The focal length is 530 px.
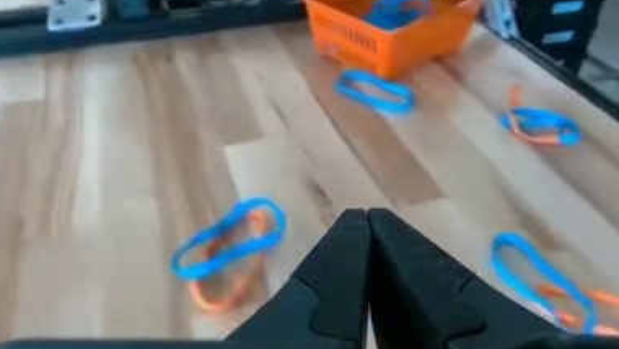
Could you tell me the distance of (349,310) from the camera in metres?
0.065

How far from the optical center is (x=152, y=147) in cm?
39.4

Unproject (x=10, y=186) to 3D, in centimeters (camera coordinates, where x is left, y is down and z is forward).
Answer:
(20.1, 0.8, 35.9)

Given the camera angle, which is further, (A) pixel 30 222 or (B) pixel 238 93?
(B) pixel 238 93

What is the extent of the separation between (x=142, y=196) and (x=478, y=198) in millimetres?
223

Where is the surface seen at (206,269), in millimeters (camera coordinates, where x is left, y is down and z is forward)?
(57, 52, 297)

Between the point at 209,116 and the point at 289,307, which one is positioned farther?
the point at 209,116

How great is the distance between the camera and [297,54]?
51.1cm

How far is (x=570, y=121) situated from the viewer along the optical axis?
1.308ft

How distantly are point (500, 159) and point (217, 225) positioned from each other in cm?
21.0

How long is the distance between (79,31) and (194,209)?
0.905 ft

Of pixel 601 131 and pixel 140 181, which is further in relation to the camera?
pixel 601 131

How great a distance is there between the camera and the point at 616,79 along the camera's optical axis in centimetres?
213.5

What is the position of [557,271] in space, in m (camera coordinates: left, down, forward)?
(-0.140, 0.054, 0.297)

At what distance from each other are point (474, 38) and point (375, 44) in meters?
0.159

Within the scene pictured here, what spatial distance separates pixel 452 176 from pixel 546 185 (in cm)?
6.5

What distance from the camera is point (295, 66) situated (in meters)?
0.493

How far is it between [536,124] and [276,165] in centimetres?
20.9

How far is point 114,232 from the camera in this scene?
0.327 meters

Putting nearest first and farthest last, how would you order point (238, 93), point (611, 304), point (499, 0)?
point (611, 304)
point (238, 93)
point (499, 0)

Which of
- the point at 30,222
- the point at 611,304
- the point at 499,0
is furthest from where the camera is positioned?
the point at 499,0

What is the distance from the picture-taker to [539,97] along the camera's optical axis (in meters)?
0.452

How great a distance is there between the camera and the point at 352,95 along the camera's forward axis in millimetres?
450
